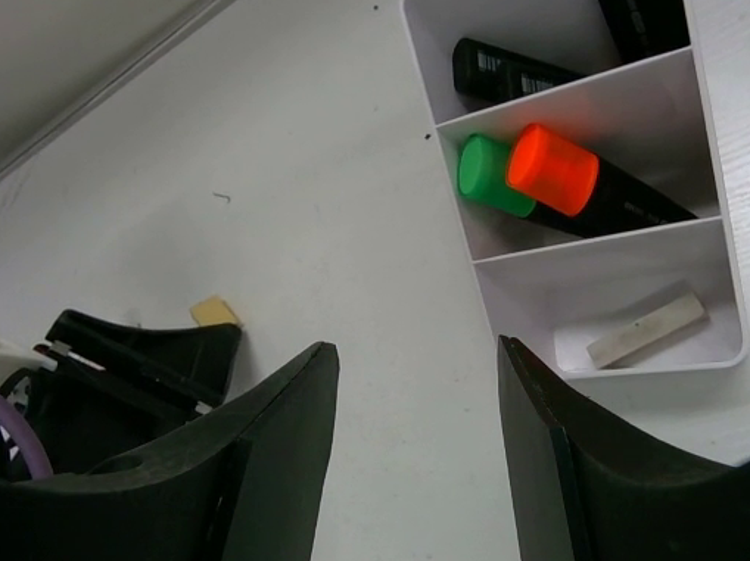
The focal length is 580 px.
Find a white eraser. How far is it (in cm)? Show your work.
Pixel: (685, 309)
Edges: (591, 358), (698, 303)
Span in pixels = √((698 - 591)² + (358 - 303)²) = 120 px
Physical span ≈ 5.3 cm
Depth = focal length · physical span / span in pixels = 580 · 5.3 / 120 = 25.6 cm
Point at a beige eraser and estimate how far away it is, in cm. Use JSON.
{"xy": [214, 309], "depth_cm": 43.1}
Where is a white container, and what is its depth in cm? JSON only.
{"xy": [557, 290], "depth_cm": 29.5}
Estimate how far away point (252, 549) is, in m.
0.082
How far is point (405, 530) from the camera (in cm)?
33.1
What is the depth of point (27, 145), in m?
0.625
